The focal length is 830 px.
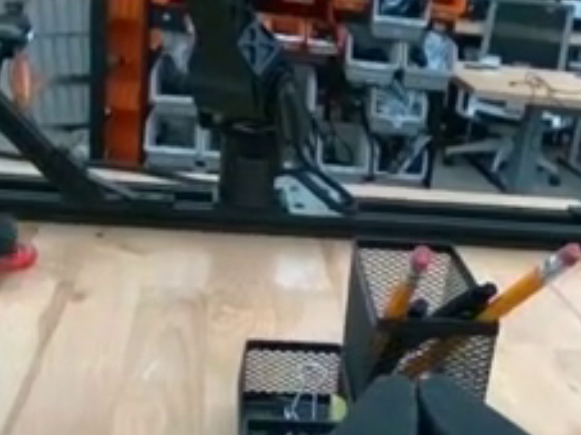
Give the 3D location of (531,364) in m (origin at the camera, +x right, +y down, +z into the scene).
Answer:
(0.158, 0.096, 0.531)

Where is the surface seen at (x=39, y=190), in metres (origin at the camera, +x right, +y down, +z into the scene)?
(-0.215, -0.022, 0.728)

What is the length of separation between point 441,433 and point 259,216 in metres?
0.65

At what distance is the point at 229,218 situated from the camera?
72.6 cm

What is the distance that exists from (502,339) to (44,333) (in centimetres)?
30.4

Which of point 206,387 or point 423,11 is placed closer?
point 206,387

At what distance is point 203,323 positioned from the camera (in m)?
0.55

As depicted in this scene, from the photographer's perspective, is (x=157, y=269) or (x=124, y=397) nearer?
(x=124, y=397)

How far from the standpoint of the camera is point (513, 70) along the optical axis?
2695mm

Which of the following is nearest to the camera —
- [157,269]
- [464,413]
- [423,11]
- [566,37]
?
[464,413]

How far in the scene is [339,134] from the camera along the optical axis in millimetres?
2425

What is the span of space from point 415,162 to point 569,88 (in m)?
0.53

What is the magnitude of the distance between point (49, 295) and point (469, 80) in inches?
79.53

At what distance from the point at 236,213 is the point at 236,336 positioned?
0.686 ft

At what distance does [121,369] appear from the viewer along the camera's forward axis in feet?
1.59

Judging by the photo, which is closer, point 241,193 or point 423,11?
point 241,193

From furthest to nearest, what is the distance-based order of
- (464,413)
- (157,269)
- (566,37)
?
(566,37) > (157,269) > (464,413)

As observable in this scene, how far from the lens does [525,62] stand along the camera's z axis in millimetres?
3832

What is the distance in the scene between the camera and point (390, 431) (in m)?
0.08

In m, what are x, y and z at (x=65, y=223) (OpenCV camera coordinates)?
(-0.190, 0.006, 0.712)

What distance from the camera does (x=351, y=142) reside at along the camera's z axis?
7.897ft

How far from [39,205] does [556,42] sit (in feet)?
11.43

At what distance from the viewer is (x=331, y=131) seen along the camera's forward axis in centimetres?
243.1
